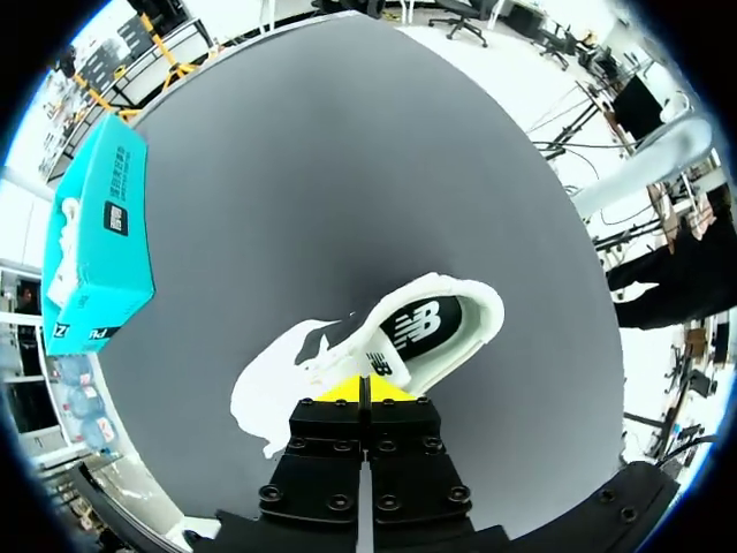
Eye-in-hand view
[INFO] range to the spot at pixel (x=447, y=355): 20 cm
[INFO] the printed insole near (x=418, y=328) distance from lens: 23 cm
[INFO] front-most of the spot at pixel (x=394, y=252), the spot at pixel (x=419, y=388): the spot at pixel (x=419, y=388)
[INFO] the spot at pixel (x=171, y=333) distance from viewpoint: 27 cm
